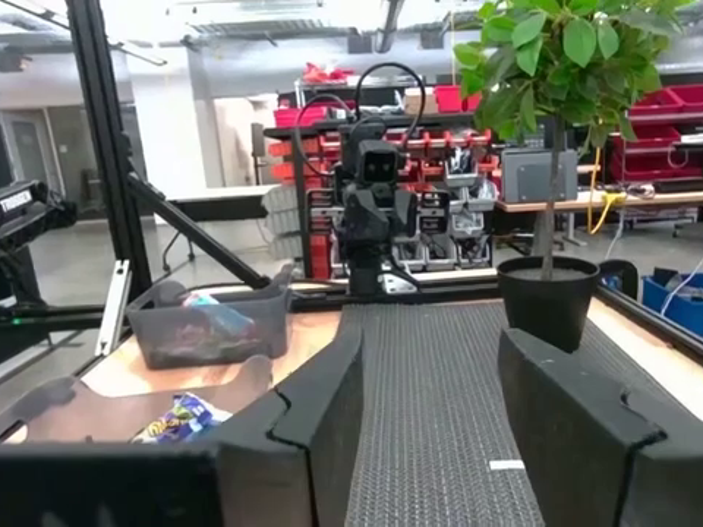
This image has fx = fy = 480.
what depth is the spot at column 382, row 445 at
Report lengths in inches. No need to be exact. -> Maybe 17 inches.
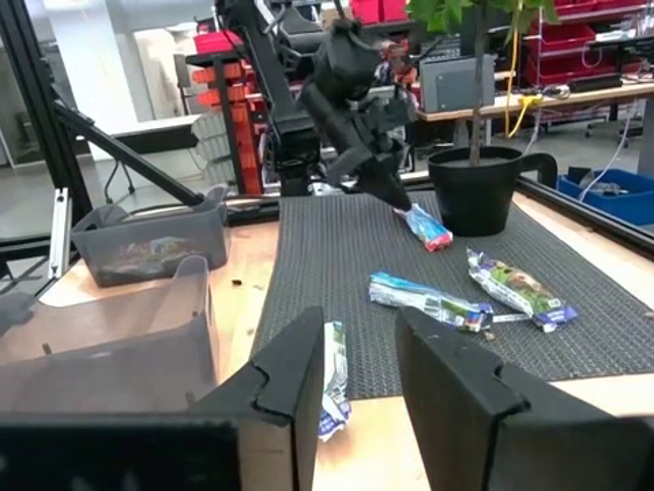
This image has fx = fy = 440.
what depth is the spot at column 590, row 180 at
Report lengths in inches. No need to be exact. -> Maybe 125 inches.
